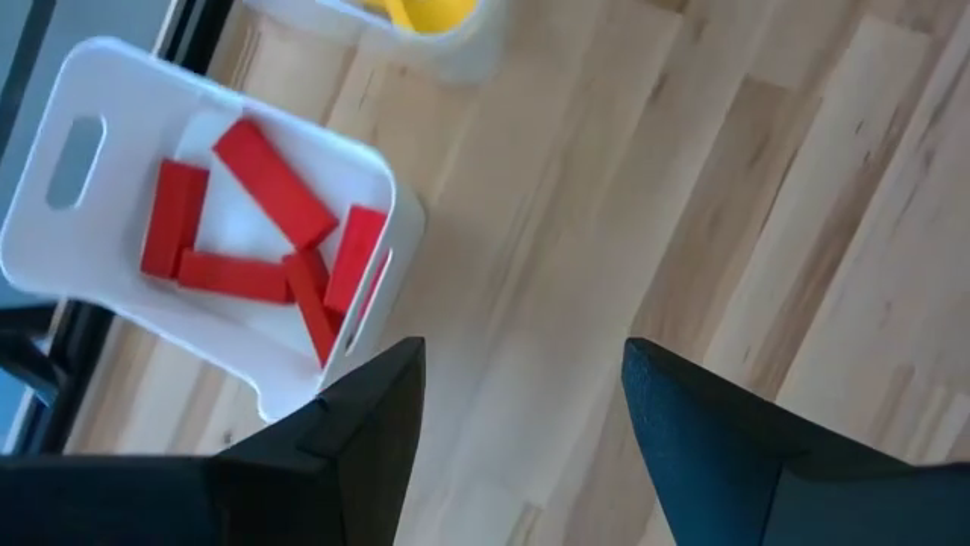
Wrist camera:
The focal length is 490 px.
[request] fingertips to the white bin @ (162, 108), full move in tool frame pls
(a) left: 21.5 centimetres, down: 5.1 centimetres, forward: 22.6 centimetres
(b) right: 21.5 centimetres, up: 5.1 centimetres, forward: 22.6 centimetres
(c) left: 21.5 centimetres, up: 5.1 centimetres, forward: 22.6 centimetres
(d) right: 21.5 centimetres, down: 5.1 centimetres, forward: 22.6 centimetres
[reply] c
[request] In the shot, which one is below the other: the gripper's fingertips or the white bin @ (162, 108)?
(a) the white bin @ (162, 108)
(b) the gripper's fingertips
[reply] b
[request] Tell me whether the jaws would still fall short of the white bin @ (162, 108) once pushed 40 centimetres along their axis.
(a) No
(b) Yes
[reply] a
